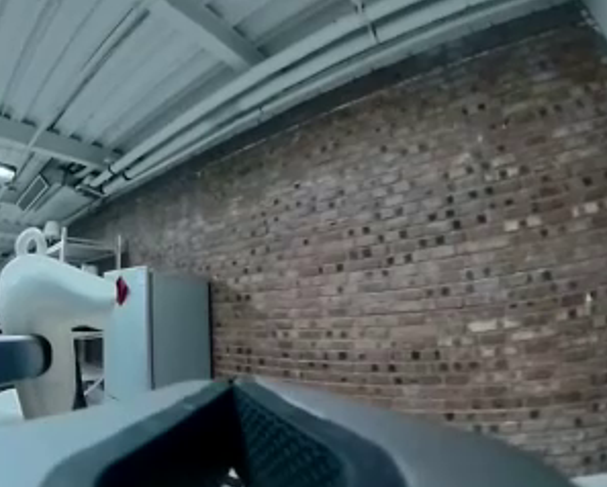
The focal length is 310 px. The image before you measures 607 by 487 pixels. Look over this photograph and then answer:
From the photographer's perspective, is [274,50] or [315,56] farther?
[274,50]

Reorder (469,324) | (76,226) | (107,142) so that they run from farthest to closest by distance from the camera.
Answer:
(76,226)
(107,142)
(469,324)

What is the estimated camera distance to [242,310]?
6.332ft

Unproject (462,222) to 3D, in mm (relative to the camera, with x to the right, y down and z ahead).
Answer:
(737, -92, 1397)

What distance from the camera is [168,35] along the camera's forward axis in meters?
1.502

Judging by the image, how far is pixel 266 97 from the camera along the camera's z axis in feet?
5.604

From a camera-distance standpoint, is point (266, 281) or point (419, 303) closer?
point (419, 303)

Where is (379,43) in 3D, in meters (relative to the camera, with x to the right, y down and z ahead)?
(0.414, -0.984, 1.396)

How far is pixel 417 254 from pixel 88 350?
133.75 inches

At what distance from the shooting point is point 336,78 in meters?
1.716

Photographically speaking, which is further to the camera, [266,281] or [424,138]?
[266,281]

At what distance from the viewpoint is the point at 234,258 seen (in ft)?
6.589

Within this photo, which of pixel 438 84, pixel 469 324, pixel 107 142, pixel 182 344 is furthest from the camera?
pixel 107 142

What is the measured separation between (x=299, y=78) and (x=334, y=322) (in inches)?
52.47

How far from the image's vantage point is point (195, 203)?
225.9 centimetres

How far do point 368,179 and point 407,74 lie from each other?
629 mm

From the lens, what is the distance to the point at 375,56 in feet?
4.946

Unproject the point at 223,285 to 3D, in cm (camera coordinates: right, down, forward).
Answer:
(-53.0, 28.9, 202.4)

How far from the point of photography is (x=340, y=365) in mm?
1592

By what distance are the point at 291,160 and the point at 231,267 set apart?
31.22 inches

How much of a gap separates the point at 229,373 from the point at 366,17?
215.5 cm

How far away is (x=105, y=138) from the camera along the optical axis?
2372mm

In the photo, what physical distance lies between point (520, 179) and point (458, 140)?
33.7 cm
